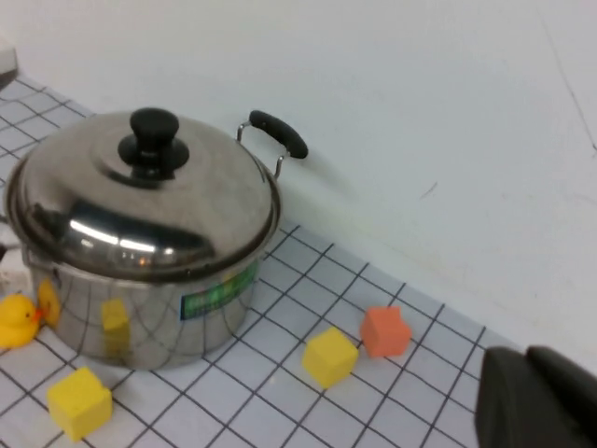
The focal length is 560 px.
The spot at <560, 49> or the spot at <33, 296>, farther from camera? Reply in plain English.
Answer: The spot at <33, 296>.
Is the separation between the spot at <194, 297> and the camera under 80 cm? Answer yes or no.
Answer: yes
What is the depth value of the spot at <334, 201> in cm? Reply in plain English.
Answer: The depth is 65.2 cm.
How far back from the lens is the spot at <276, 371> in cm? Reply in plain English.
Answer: Maybe 53.5 cm.
